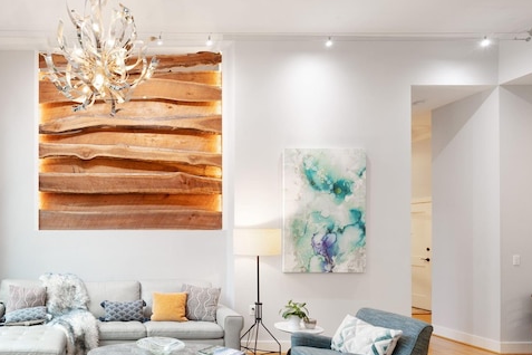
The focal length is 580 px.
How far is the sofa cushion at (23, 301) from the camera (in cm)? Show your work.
Endpoints: (6, 299), (46, 299)
True size ≈ 39.0 cm
Size in the image = 46 - 6 = 40 px
Depth = focal length × true size / size in the image = 580 × 39.0 / 40 = 565.5 cm
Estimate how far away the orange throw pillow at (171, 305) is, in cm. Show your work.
Endpoints: (151, 307), (186, 307)
True size ≈ 34.5 cm
Size in the image = 186 - 151 = 35 px
Depth = focal length × true size / size in the image = 580 × 34.5 / 35 = 571.7 cm
